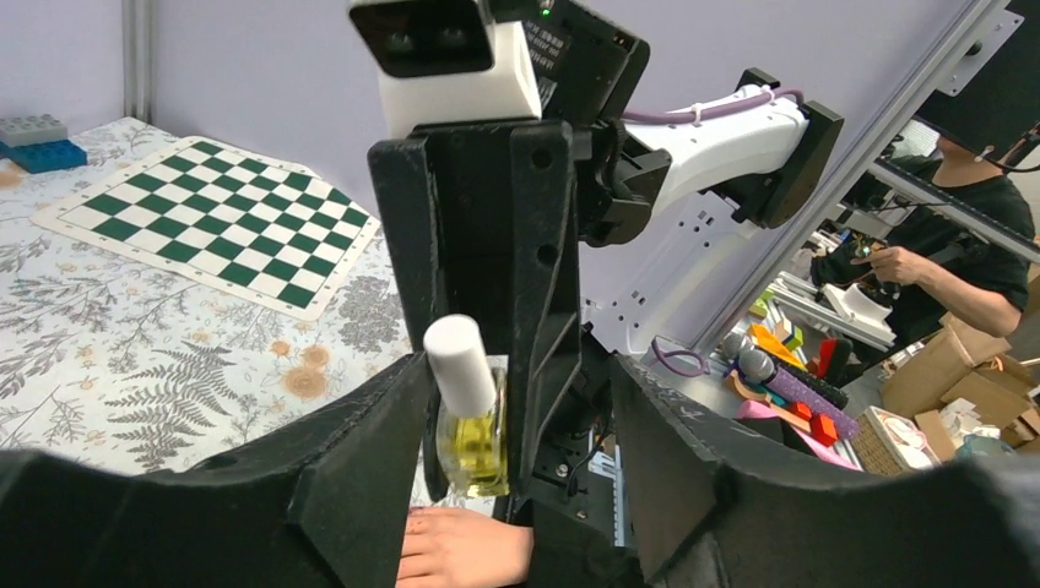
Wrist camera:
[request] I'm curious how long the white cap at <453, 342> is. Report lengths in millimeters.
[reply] 31 mm.
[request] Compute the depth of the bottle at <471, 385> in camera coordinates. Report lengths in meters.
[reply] 0.15 m.
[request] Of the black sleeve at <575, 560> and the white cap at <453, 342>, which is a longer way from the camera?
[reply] The black sleeve.
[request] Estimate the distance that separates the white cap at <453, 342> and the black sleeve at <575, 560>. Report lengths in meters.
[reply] 0.40 m.
